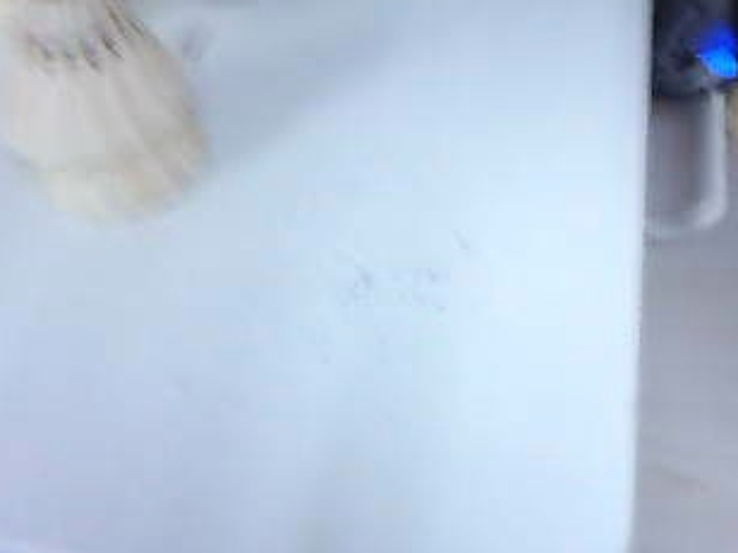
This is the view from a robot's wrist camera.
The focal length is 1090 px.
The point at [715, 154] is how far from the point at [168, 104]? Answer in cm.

22.0 cm

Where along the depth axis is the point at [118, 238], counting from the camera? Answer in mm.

413 mm

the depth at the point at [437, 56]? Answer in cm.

46.0 cm

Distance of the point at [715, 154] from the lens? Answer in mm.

444 mm

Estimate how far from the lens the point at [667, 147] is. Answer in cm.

49.0 cm

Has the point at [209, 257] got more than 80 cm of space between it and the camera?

no

